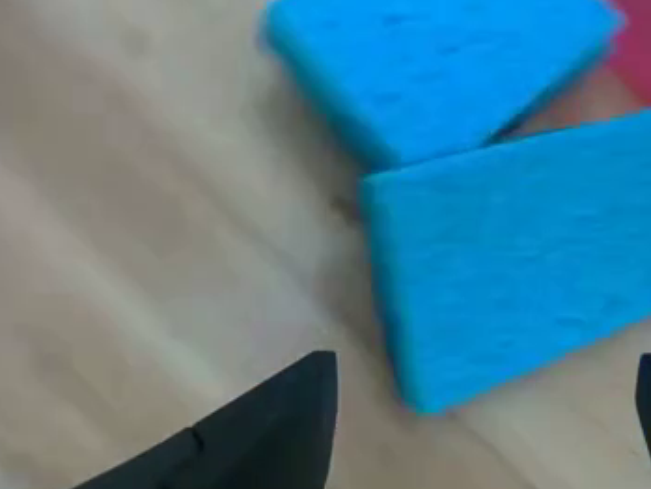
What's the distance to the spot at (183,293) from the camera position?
Around 7.0 in

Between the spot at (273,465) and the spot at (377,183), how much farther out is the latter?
Around 2.7 in

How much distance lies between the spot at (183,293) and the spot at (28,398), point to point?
Around 1.8 in

